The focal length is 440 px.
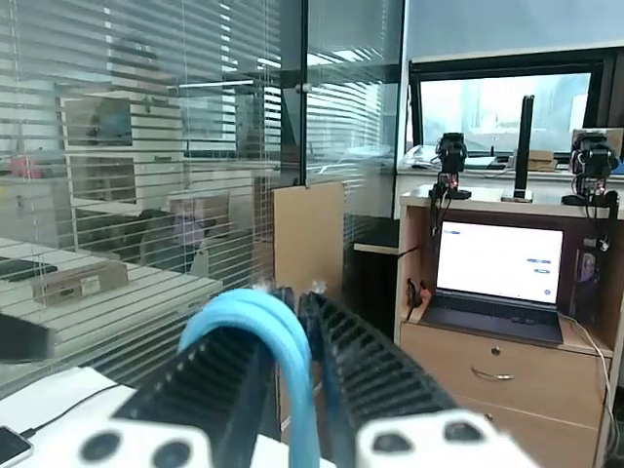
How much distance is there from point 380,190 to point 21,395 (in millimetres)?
1736

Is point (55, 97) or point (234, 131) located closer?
point (55, 97)

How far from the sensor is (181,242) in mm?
986

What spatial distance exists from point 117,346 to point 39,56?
508 millimetres

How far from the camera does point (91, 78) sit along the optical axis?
2.501ft

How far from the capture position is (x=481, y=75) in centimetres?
231.7

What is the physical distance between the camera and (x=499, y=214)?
4.150 ft

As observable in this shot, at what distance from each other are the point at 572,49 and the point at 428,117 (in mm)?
740

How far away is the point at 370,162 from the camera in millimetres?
2009

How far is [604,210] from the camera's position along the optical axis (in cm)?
99.8

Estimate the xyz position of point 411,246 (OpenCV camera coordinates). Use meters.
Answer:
(0.258, 0.034, 1.254)

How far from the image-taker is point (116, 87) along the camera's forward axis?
81.1 centimetres

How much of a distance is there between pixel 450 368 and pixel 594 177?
1.846ft

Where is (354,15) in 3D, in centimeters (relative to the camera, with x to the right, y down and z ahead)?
(13.0, -87.3, 175.7)

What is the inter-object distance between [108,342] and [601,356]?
101.2 cm

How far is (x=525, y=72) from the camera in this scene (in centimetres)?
221.7

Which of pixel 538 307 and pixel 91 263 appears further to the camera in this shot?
pixel 538 307

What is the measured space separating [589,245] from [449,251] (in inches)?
14.28

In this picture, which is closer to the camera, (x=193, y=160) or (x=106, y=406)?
(x=106, y=406)

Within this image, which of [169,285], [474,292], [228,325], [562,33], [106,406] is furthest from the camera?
[562,33]

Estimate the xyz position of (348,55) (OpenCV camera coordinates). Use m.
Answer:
(0.105, -0.704, 1.731)

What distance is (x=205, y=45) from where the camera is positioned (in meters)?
1.019

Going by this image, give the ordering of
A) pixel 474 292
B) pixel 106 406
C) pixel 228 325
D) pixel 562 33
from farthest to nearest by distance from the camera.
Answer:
pixel 562 33, pixel 474 292, pixel 106 406, pixel 228 325
